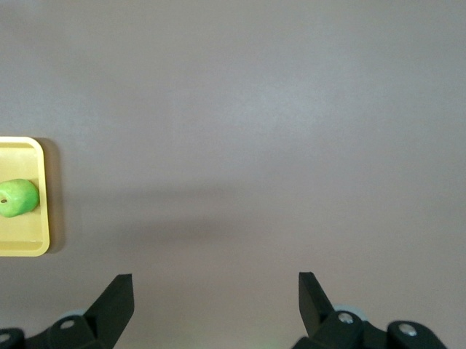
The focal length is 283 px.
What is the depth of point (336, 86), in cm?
59.2
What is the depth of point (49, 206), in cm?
63.4
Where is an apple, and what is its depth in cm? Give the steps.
Pixel: (18, 198)
Edge pixels: (19, 179), (19, 215)
Apparent span = 215 - 179 = 36 px
True span ≈ 7.5 cm
Depth = focal length · true span / apparent span = 283 · 7.5 / 36 = 59.0 cm
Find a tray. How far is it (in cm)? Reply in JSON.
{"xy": [45, 196], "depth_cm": 60.0}
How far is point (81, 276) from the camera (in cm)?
65.4
